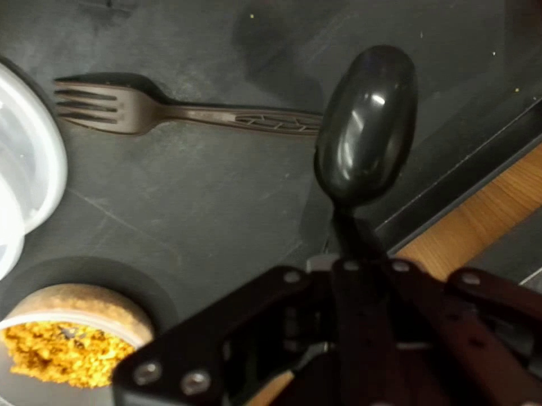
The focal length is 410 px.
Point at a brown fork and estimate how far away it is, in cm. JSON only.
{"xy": [113, 109], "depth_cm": 21.7}
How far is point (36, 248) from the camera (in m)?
0.257
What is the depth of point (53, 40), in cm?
20.2
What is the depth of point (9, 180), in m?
0.229
